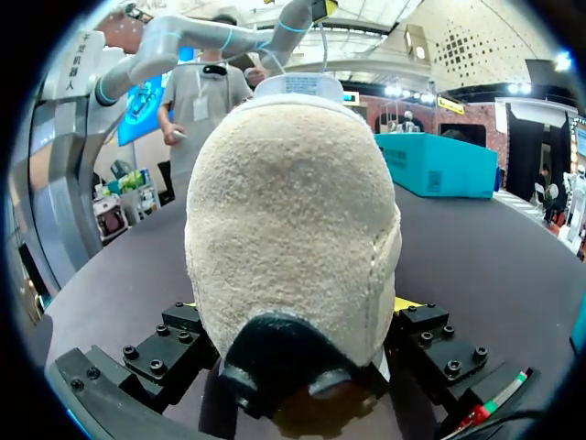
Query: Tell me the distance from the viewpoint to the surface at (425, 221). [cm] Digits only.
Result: 25.7
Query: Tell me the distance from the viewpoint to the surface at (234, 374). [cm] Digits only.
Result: 4.6
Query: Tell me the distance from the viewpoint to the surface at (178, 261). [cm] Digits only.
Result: 18.9
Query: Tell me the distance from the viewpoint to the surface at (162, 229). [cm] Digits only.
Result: 27.8
